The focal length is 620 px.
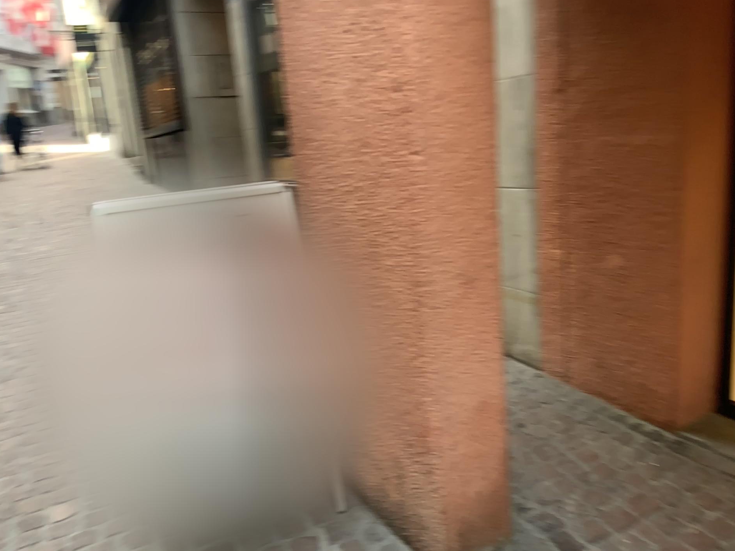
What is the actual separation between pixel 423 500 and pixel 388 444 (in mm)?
189

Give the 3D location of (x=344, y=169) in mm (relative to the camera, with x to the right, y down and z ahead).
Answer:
(-66, -304, 1780)

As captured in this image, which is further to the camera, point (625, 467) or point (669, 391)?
point (669, 391)

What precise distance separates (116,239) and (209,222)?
0.98ft

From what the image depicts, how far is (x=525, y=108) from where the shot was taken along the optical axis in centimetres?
271

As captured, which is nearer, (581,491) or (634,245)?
(581,491)

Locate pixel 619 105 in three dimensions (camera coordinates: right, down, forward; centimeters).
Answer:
(95, -64, 235)

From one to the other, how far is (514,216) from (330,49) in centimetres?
149

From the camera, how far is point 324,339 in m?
2.13

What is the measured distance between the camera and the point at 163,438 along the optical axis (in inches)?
77.3

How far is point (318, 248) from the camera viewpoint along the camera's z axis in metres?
2.02

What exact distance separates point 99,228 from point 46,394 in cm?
172

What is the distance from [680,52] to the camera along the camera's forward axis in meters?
2.22

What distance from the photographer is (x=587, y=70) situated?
2.42 metres

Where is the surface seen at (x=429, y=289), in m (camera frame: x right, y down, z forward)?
(0.17, 0.04, 1.70)

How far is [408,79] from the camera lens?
1.59 metres

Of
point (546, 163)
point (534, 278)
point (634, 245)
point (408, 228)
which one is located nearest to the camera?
point (408, 228)

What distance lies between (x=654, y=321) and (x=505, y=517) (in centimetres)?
99

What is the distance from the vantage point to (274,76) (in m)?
2.05

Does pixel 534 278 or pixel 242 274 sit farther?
pixel 534 278

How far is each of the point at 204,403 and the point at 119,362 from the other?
296mm

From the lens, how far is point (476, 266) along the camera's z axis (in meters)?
1.80

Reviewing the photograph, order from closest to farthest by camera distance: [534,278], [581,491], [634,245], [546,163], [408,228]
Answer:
[408,228]
[581,491]
[634,245]
[546,163]
[534,278]
